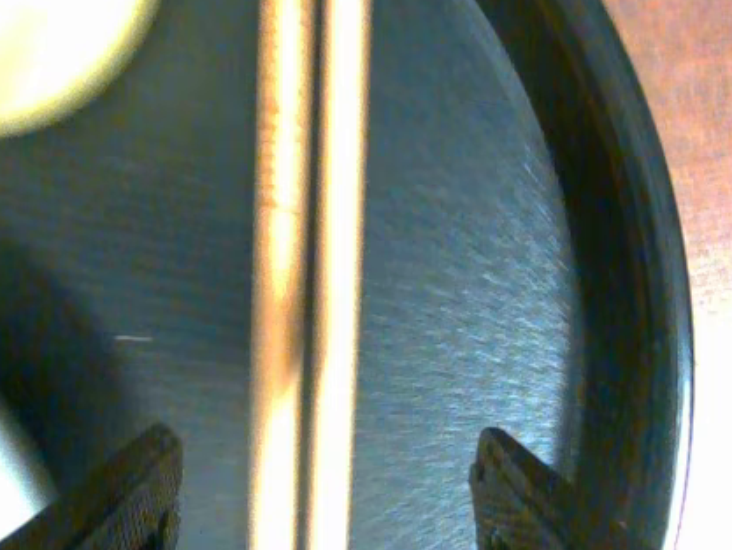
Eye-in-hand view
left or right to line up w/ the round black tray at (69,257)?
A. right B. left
B
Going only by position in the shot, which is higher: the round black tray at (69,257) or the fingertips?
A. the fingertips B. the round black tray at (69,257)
B
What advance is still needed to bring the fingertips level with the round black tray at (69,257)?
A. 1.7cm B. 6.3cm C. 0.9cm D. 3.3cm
B
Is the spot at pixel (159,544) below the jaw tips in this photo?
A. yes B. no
A
